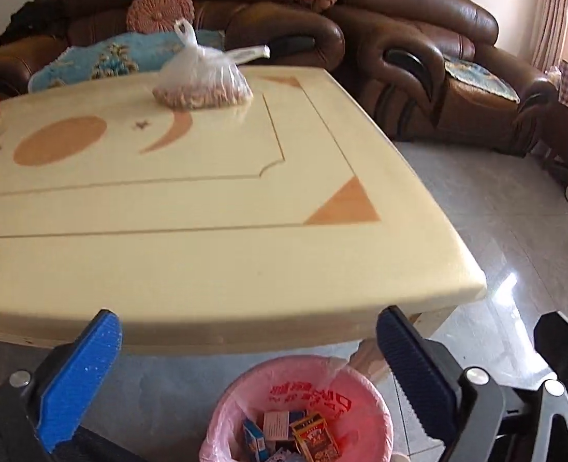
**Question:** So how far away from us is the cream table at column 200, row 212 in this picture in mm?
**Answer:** 384 mm.

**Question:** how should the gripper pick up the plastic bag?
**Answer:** gently pinch the knotted top and lift straight up

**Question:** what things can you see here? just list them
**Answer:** table, tied plastic bag, bin with small boxes, sofas, cushions

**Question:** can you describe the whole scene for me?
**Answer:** it looks like a living room with a shiny tiled floor and brown leather-look sofas at the back. a big pale table with inlaid shapes fills the middle, with a tied clear plastic bag on top. down in front, between the gripper's fingers, there's a pink bin with some small boxes in it.

